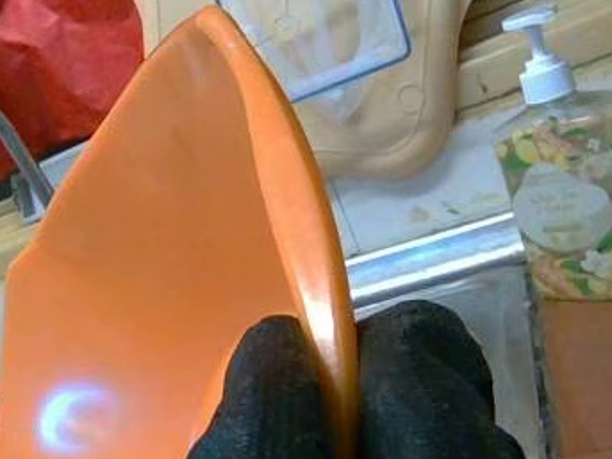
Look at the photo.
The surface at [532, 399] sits 38.9 cm from the camera.
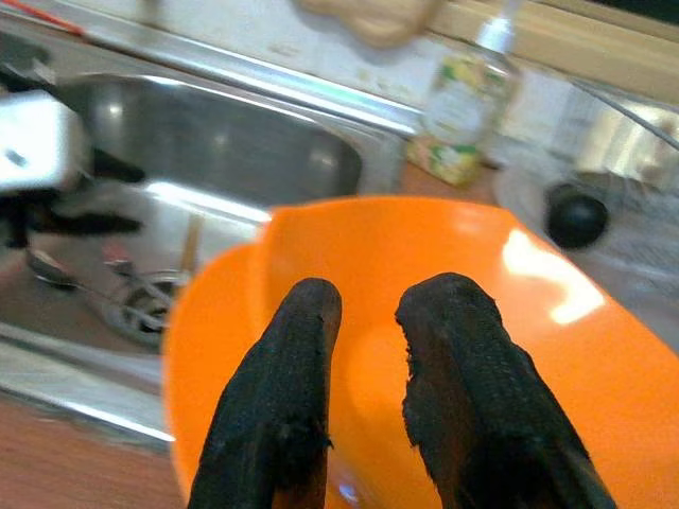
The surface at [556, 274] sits 23.7 cm from the camera.
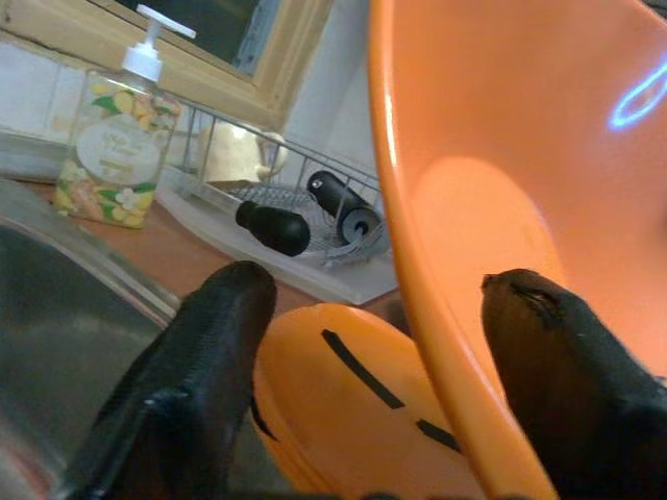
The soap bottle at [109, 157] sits 35.0 cm from the camera.
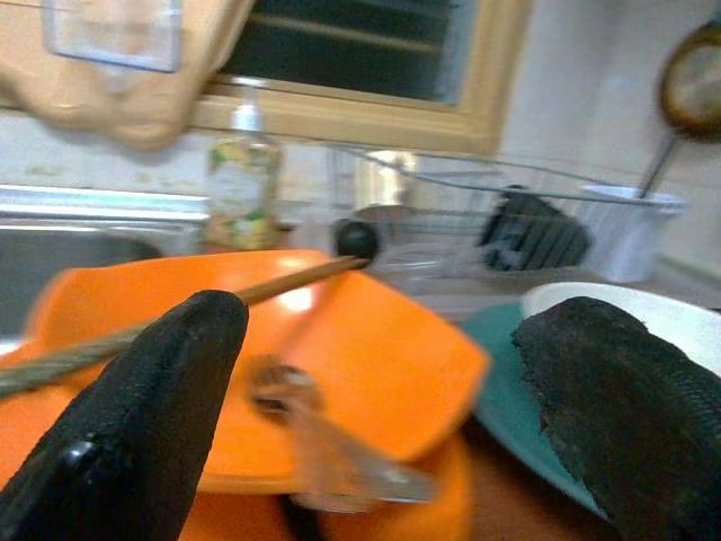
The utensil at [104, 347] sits 17.2 cm from the camera.
